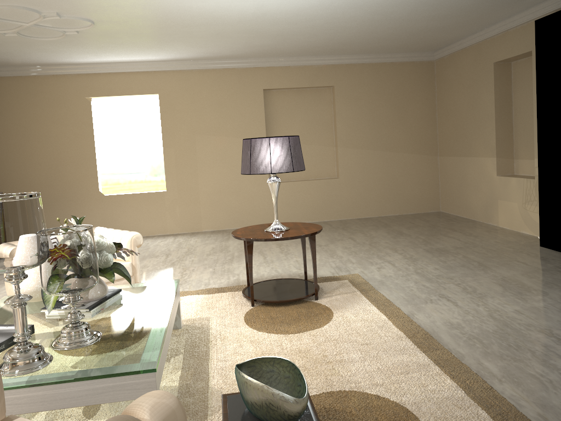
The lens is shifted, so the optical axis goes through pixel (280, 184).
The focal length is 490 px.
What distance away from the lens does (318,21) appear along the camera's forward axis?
494 cm

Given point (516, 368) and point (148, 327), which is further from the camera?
point (148, 327)

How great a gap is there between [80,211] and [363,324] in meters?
4.90

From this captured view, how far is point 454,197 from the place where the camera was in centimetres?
686

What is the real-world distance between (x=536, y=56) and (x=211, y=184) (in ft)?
13.9

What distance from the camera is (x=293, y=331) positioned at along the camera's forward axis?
9.51 ft

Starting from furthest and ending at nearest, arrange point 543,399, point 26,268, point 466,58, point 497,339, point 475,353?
point 466,58 → point 497,339 → point 475,353 → point 543,399 → point 26,268

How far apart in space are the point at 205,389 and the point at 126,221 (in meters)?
4.79

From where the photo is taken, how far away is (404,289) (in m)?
3.63

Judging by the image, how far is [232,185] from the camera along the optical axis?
270 inches

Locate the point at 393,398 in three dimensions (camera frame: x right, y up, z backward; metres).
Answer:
(0.48, -0.91, -2.08)

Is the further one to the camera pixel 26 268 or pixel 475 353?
pixel 475 353

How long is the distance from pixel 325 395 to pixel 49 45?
481 centimetres

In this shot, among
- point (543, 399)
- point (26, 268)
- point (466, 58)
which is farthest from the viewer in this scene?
point (466, 58)

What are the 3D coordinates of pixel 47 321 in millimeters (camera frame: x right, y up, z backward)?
(-3346, -1970, -6981)

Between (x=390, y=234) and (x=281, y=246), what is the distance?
1.34 meters

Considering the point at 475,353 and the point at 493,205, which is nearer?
the point at 475,353

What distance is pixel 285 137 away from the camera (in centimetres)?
337

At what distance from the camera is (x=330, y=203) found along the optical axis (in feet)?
23.2

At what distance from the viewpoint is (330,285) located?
3.78 meters

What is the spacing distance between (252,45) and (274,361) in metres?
4.71

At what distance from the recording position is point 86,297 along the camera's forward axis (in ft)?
8.38

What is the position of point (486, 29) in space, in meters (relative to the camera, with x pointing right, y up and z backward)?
(2.43, 1.83, -5.72)
